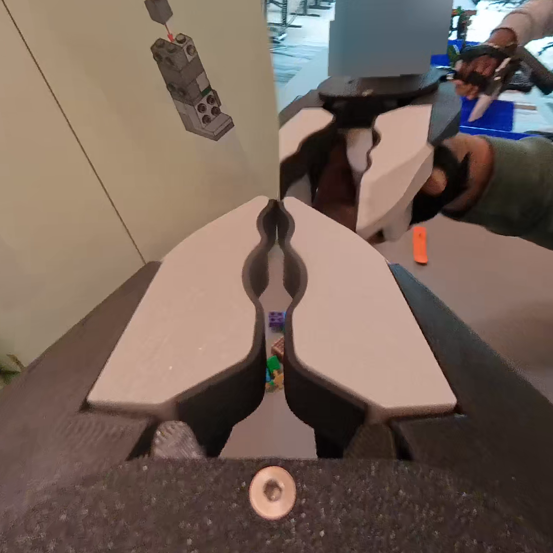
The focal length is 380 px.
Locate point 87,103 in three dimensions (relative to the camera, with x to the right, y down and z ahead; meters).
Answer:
(-0.058, -0.054, 0.112)

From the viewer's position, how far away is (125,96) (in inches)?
4.48

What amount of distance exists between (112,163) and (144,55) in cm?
3.6

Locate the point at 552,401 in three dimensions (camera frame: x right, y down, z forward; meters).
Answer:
(0.254, 0.109, 0.368)

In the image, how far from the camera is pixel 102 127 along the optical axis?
117 mm

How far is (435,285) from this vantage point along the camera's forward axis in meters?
0.47

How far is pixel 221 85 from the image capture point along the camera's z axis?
0.12 meters

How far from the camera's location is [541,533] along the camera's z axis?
5.4cm

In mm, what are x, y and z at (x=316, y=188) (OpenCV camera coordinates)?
(24, -55, 224)

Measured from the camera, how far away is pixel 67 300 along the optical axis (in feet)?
0.48

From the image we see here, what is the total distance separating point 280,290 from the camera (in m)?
0.47

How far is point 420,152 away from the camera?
0.16 m

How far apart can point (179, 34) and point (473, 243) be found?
0.53 meters

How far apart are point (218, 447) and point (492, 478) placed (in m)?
0.29

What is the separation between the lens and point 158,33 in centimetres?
10.6
